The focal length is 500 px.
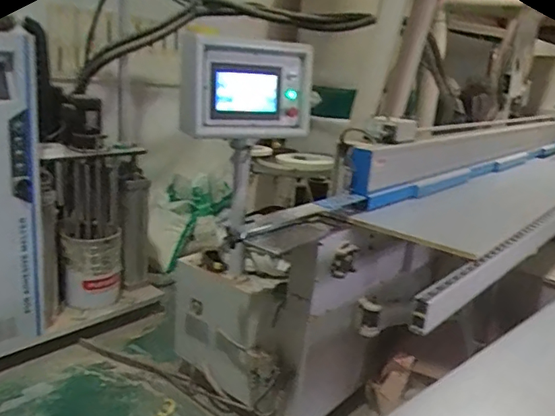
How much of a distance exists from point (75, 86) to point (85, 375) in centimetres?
147.0

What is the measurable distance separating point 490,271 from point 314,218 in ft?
2.07

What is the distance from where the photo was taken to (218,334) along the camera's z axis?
2.24m

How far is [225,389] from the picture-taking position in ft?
7.67

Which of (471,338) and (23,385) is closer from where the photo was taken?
(471,338)

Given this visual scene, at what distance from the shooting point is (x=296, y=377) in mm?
1933

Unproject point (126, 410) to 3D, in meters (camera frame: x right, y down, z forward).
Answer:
(-0.696, 0.939, 2.319)

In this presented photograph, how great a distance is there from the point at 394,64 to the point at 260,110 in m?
0.95

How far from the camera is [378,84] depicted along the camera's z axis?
231.7cm

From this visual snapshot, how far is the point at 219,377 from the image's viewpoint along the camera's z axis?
2335 millimetres

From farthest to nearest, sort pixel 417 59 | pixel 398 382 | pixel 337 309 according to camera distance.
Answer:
pixel 417 59, pixel 398 382, pixel 337 309

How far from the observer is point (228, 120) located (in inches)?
70.77

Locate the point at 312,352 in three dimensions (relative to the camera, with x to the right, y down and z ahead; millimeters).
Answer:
(134, 557, 1932)

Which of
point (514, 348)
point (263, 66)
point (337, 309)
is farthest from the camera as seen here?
point (337, 309)

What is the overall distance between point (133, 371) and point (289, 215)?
1383 mm

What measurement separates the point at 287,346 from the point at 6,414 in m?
1.41

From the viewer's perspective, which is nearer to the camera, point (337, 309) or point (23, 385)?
point (337, 309)

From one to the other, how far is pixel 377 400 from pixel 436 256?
852mm

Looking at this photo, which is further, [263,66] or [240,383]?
[240,383]

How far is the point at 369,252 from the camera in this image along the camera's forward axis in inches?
77.92

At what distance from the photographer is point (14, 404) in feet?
7.89

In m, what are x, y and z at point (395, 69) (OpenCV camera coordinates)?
(0.582, -0.685, 2.481)

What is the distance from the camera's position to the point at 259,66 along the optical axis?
5.741ft
